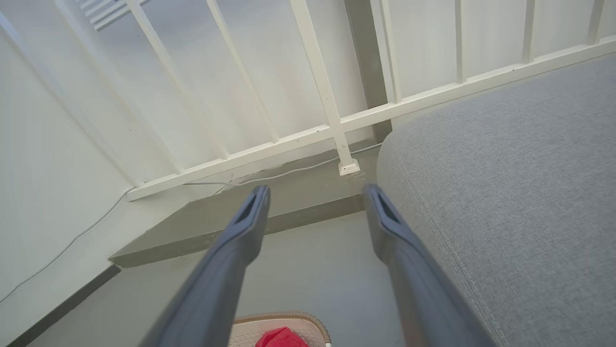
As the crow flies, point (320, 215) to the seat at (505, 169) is fifty-five centimetres.
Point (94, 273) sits eighty-eight centimetres from the camera.
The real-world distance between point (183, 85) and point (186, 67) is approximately twenty-six centimetres.
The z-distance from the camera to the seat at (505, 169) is twenty-six centimetres.
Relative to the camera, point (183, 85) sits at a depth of sixty-eight centimetres.
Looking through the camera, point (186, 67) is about eighty-eight centimetres away.
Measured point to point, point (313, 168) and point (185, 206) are sixty centimetres apart.
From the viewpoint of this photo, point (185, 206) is one hundred three centimetres away.
